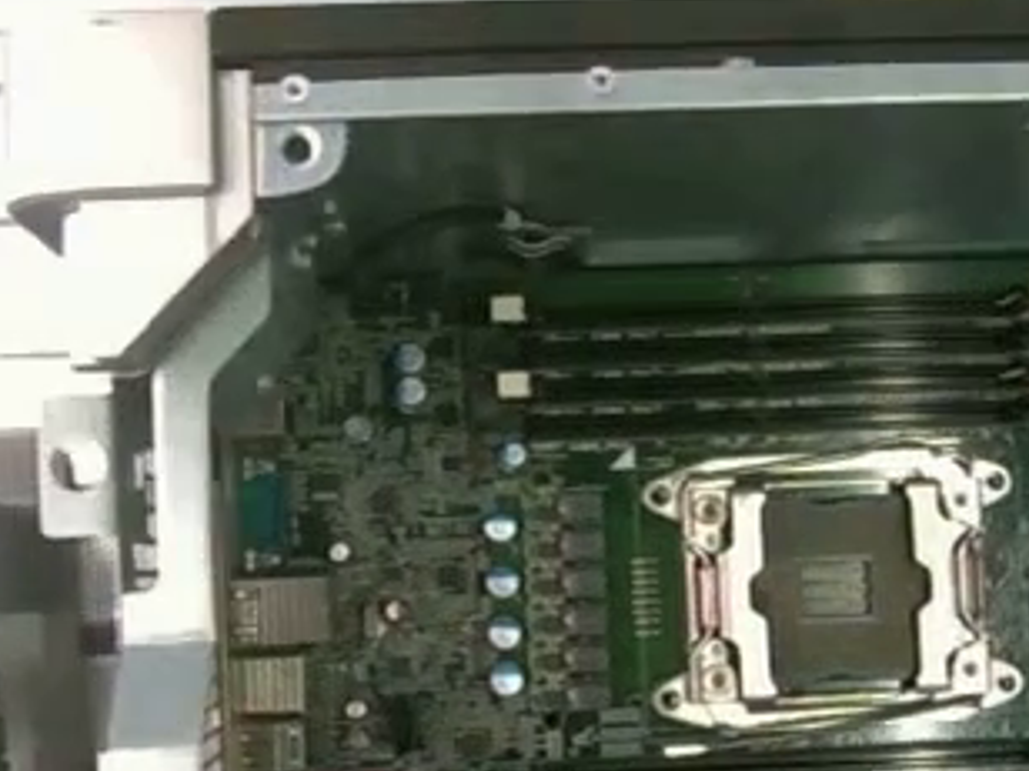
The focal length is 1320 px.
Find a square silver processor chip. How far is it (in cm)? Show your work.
Location: (830, 565)
Opposite edges: (690, 596), (981, 581)
Size in pixels = √((981 - 690)² + (596 - 581)²) = 291 px
True size ≈ 8.1 cm
Depth = focal length · true size / size in pixels = 1320 · 8.1 / 291 = 36.7 cm
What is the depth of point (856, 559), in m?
0.363
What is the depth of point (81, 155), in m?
0.212
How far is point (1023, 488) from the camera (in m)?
0.367
